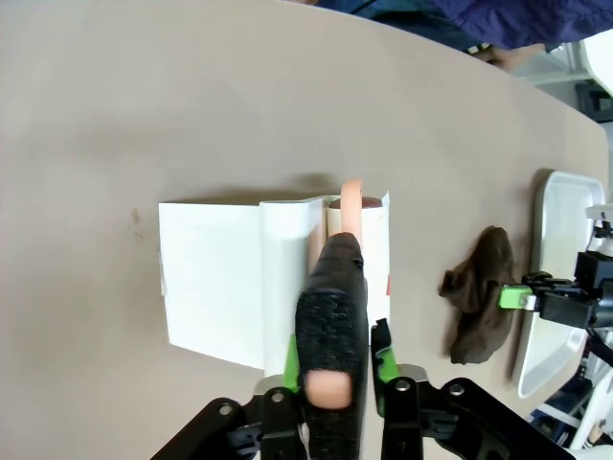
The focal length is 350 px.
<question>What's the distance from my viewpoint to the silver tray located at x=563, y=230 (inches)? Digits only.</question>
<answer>18.6</answer>
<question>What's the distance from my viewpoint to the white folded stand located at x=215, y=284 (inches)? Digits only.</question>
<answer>8.2</answer>
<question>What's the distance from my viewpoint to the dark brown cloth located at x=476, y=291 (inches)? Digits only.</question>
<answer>13.8</answer>
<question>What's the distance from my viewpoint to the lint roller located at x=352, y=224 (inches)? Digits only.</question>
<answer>7.3</answer>
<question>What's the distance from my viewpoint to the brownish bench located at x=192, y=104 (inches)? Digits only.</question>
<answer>8.7</answer>
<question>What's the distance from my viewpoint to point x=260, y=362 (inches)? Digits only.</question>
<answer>8.0</answer>
